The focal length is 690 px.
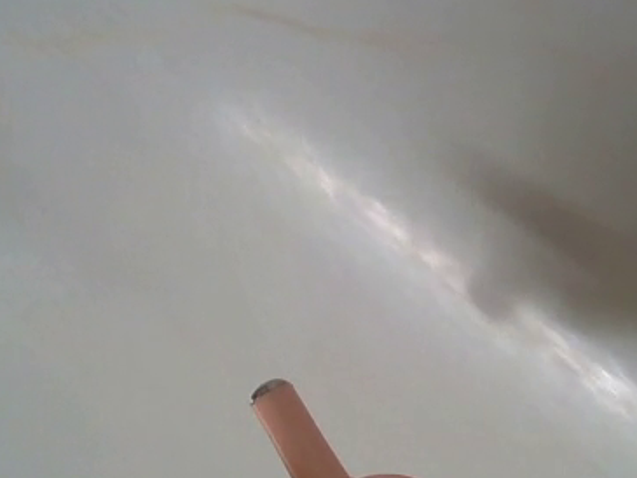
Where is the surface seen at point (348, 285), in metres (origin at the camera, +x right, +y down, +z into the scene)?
(0.006, 0.009, 0.127)

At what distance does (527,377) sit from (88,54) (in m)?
0.100

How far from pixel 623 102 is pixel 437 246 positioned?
3.7 cm

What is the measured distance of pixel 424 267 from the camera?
0.386 ft

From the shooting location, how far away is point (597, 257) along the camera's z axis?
103 mm

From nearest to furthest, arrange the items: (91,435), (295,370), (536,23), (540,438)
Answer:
(536,23) → (540,438) → (295,370) → (91,435)

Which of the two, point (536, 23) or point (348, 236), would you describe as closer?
point (536, 23)

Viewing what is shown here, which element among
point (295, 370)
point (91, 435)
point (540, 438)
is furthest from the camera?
point (91, 435)

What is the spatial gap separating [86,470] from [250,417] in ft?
0.221

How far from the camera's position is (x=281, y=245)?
131mm

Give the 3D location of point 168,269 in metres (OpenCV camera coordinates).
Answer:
(-0.031, 0.007, 0.147)

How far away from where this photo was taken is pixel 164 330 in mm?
155

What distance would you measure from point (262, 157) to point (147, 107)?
0.025 m

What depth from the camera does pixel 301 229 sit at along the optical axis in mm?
127

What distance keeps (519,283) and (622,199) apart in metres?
0.022

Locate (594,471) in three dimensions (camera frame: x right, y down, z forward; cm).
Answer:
(5.0, 4.2, 11.7)

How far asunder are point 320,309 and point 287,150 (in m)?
0.031

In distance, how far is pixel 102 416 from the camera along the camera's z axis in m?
0.178

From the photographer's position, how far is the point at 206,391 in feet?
0.512

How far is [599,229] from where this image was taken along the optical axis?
0.101 metres

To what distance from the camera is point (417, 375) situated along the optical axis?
0.127 meters

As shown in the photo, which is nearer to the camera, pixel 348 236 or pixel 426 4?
pixel 426 4
